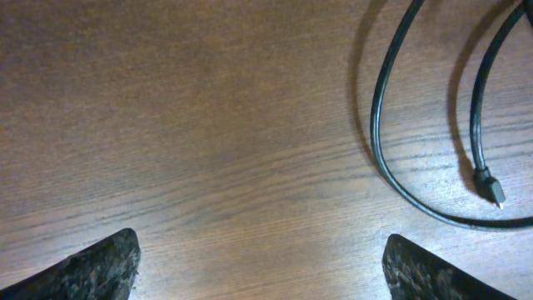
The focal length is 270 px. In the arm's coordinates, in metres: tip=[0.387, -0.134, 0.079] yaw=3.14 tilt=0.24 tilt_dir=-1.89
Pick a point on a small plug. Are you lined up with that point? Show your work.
Small plug: at (489, 188)
Where the gripper would land: (255, 171)
Error right in the picture: about 0.170 m
Error up in the picture: about -0.016 m
Picture right, in the arm's axes = (cos(yaw), sin(yaw)) = (cos(3.14), sin(3.14)) = (-1.000, 0.002)
Picture up, in the arm's axes = (-sin(yaw), cos(yaw)) = (-0.002, -1.000)
Move = error right * picture right + error up * picture up = 0.170 * (-1.000, 0.002) + (-0.016) * (-0.002, -1.000) = (-0.170, 0.016) m
Goal = tip + move = (0.387, -0.134) + (-0.170, 0.016) = (0.217, -0.118) m
Length of the move = sqrt((-0.170)^2 + 0.016^2) = 0.171 m
Lined up (within 0.02 m)? 0.171 >= 0.02, so no
